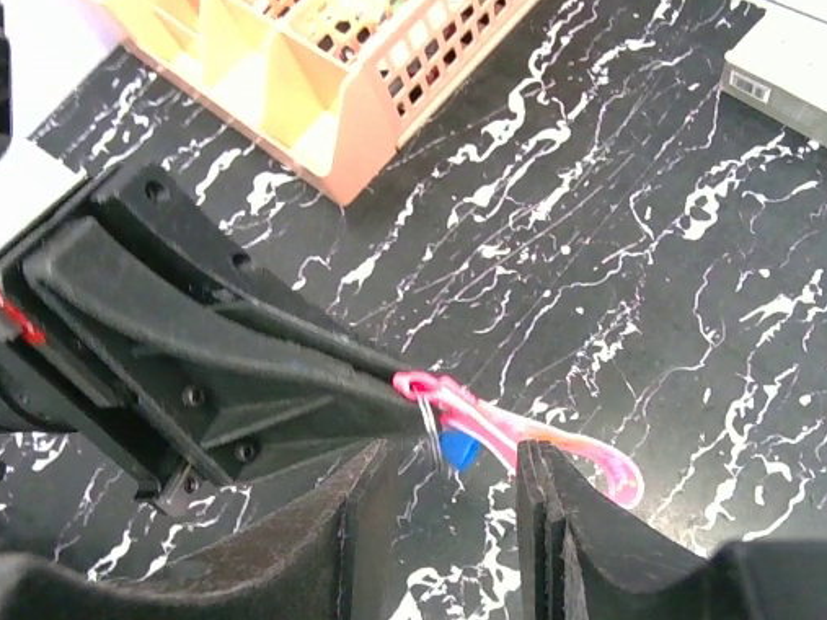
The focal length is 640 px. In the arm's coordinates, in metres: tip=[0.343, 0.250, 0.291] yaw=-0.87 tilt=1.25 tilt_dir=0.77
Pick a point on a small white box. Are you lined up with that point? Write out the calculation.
Small white box: pixel (818, 82)
Spot straight below the gripper: (561, 555)
Offset right in the picture ≈ 0.193 m
Offset up in the picture ≈ 0.299 m
Picture right, in the arm's axes = (cos(yaw), sin(yaw)) = (cos(-0.87), sin(-0.87)) = (0.645, -0.764)
Picture up, in the arm's axes = (-sin(yaw), cos(yaw)) = (0.764, 0.645)
Move = offset right × picture right + offset up × picture up = 0.193 × (0.645, -0.764) + 0.299 × (0.764, 0.645) = (0.353, 0.045) m
Goal = tip + move = (0.343, 0.250) + (0.353, 0.045) = (0.696, 0.295) m
Distance to move = √(0.353² + 0.045²) = 0.356 m
Lined up (within 0.02 m)? 0.356 ≥ 0.02, so no
